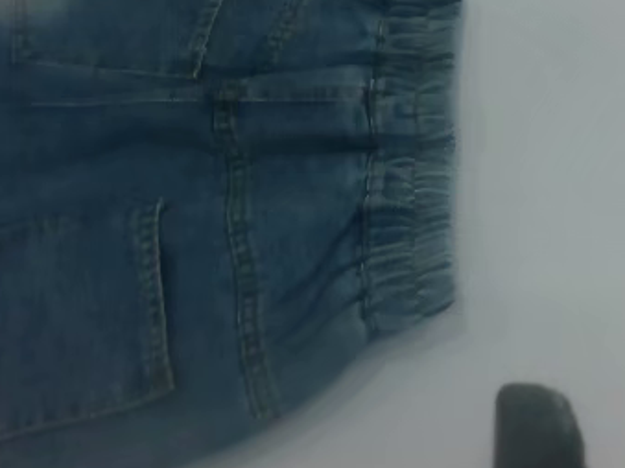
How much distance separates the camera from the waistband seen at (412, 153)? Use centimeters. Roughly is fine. The depth is 53 centimeters.
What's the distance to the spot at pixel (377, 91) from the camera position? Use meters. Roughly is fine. Approximately 0.56 meters.
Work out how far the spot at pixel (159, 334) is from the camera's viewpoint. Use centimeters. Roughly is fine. It's 50 centimeters away.
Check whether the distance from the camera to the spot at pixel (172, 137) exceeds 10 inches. yes
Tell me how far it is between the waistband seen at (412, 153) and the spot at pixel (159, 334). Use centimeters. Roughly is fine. I get 14 centimeters.
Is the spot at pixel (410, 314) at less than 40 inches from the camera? yes
